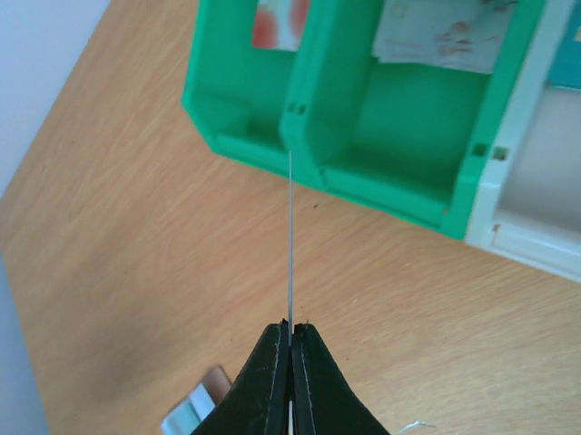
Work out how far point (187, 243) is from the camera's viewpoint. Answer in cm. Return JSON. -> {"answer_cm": 43.1}
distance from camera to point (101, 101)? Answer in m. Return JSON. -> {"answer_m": 0.523}
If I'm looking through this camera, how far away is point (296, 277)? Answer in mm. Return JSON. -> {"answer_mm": 345}
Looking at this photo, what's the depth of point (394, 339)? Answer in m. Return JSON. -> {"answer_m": 0.295}
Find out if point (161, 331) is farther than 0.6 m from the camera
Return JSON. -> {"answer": false}
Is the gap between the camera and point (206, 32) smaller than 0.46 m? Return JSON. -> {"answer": true}
